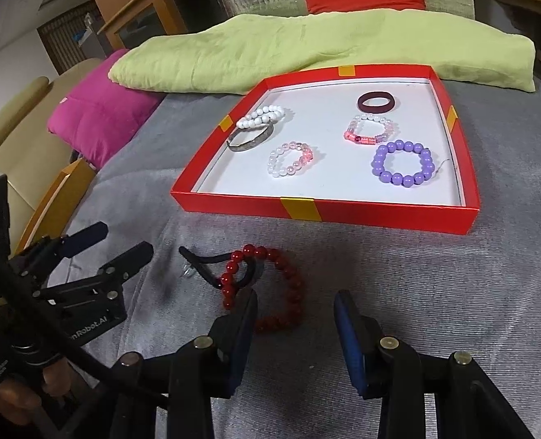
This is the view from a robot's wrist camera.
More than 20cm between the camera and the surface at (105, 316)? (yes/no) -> no
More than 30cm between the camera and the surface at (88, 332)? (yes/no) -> no
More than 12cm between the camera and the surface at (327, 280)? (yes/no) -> yes
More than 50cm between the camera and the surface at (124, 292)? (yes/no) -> no
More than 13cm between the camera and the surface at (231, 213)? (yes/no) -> yes
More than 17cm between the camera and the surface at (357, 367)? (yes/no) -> no
